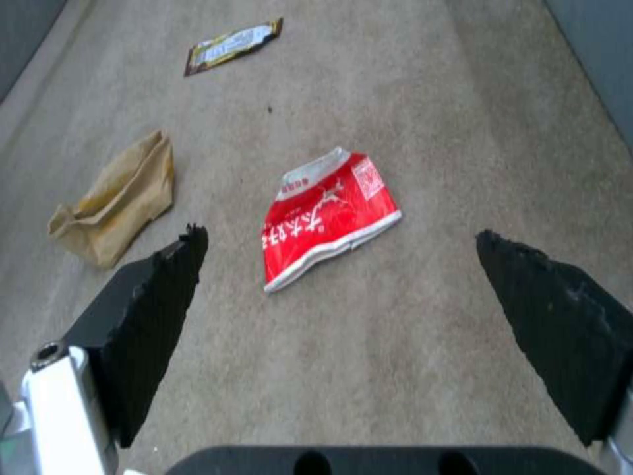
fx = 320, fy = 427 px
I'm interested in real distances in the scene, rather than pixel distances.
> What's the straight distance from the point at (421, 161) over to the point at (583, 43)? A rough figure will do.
8 inches
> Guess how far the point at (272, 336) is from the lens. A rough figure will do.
14 inches
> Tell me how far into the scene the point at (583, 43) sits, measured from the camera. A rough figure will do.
15 inches
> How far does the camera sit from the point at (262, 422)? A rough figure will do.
13 inches
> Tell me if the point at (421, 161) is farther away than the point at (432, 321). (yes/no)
yes
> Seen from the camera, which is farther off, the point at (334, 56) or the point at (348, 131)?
the point at (334, 56)
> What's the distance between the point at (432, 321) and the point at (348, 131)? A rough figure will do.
9 inches
